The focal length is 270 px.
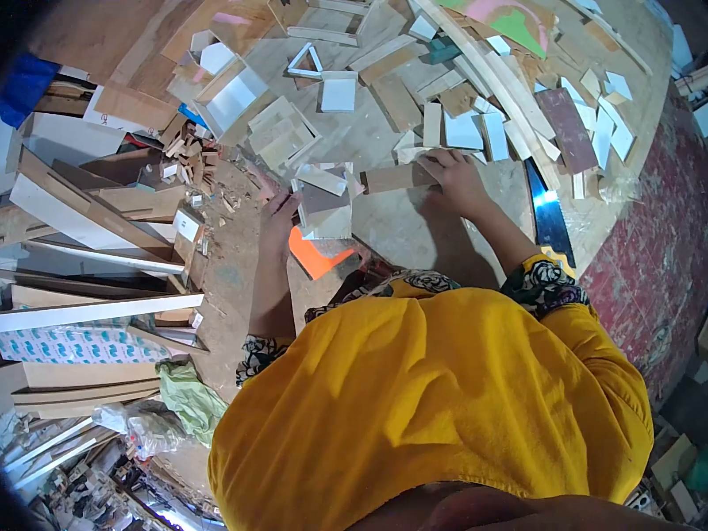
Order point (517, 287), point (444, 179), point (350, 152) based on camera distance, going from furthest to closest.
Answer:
point (350, 152), point (444, 179), point (517, 287)

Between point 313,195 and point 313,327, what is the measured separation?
275 millimetres

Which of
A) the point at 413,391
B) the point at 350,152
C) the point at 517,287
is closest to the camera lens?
the point at 413,391

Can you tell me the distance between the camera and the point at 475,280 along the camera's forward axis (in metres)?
0.53

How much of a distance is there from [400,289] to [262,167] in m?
0.39

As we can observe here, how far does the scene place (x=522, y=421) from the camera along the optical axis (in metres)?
0.15

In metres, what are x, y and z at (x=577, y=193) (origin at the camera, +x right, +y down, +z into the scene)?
(0.505, -0.172, 0.450)

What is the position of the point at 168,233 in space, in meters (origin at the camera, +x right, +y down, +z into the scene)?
(-1.062, -0.189, 1.286)

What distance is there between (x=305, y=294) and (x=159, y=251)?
948mm

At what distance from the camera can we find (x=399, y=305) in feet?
0.97

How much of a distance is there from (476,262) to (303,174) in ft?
1.24

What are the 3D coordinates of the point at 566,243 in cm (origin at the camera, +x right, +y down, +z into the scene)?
(47.5, -5.4, 47.3)

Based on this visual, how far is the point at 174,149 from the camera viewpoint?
1030mm

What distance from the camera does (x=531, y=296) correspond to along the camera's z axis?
1.065 feet

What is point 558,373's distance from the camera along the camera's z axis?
0.17m

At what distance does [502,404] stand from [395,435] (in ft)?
0.26

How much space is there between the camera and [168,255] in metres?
1.34

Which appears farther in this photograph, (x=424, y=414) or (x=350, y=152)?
(x=350, y=152)

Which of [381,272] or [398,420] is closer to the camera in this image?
[398,420]

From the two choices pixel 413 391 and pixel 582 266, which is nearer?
pixel 413 391

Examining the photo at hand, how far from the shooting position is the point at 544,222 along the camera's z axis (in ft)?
1.56

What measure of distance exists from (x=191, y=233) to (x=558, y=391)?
1.54 meters

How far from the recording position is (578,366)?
6.57 inches
